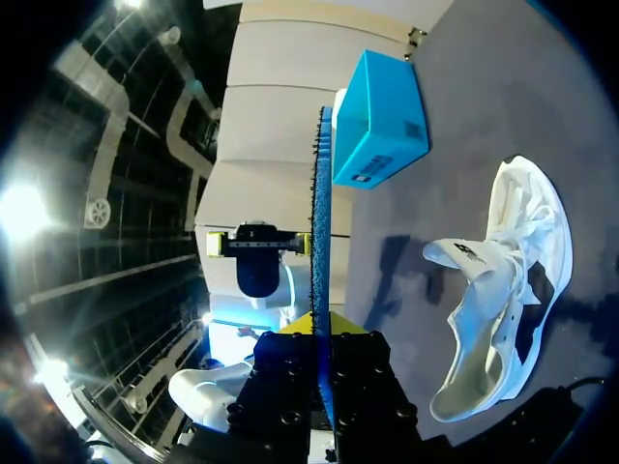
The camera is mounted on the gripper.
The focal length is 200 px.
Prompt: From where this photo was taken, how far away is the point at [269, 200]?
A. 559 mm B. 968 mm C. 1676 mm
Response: C

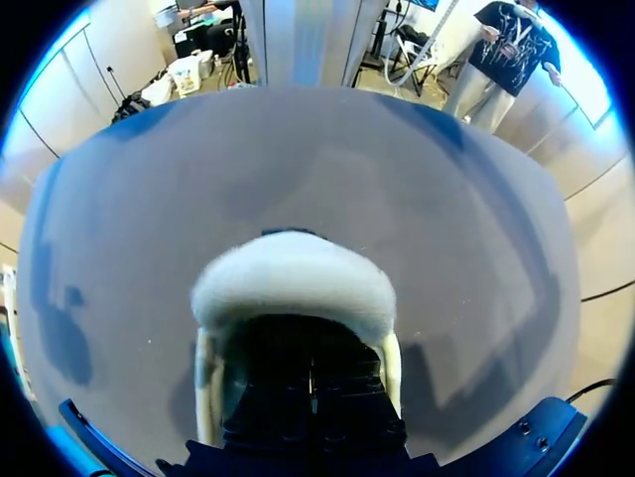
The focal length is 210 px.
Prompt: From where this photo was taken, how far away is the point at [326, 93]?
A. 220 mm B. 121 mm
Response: A

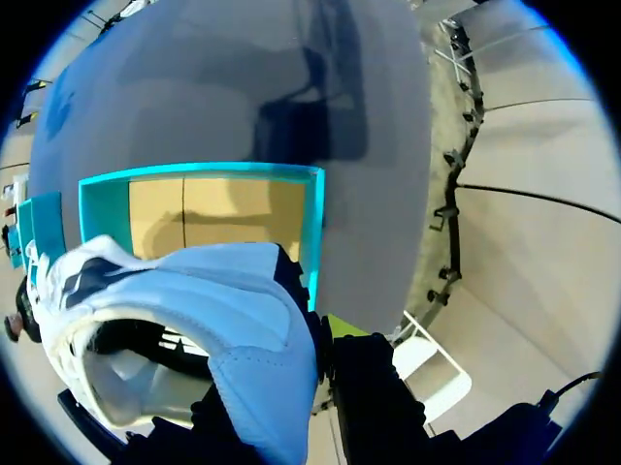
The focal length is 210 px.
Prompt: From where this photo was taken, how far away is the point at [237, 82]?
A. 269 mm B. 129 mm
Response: A

